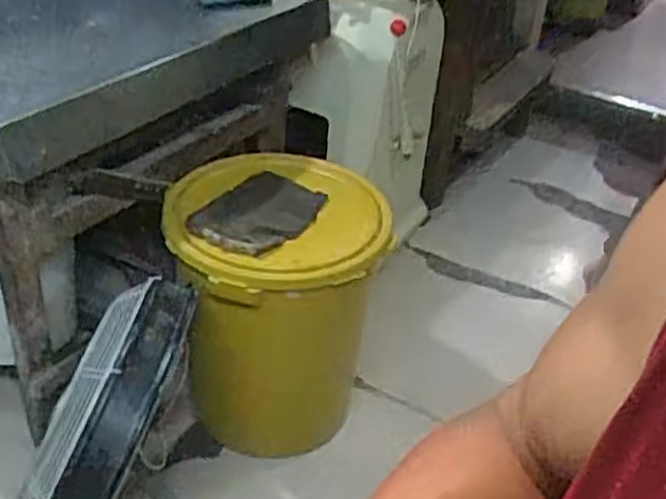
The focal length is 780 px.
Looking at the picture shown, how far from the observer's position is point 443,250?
8.146 ft

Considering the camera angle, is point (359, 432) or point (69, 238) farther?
point (359, 432)

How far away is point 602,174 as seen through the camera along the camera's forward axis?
8.897 feet

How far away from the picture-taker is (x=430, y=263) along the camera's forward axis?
224.8 centimetres

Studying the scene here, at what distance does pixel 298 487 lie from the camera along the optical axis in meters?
1.636

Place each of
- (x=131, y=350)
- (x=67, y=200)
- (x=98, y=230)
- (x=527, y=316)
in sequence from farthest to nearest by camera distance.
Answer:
1. (x=527, y=316)
2. (x=98, y=230)
3. (x=67, y=200)
4. (x=131, y=350)

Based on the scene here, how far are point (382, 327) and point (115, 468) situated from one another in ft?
3.250

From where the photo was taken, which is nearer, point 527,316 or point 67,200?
point 67,200

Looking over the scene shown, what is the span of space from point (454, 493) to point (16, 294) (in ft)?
4.182

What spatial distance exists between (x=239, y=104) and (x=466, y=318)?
861 mm

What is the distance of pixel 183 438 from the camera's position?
165.1cm

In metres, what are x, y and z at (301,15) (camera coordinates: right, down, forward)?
(-0.068, -0.510, 1.700)

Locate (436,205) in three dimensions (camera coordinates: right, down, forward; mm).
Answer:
(316, -134, 2410)

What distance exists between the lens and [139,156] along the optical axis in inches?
62.99

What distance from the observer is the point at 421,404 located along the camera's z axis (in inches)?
73.90

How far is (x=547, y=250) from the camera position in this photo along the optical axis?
7.925ft

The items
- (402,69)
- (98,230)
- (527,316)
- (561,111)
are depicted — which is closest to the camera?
(98,230)

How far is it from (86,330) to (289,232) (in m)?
0.486

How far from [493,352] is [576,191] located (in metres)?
0.833

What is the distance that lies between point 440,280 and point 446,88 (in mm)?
531

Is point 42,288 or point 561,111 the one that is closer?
point 42,288

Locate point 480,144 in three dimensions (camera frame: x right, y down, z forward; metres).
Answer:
(0.455, -0.326, 2.450)

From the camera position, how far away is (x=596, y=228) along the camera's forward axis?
8.400 feet
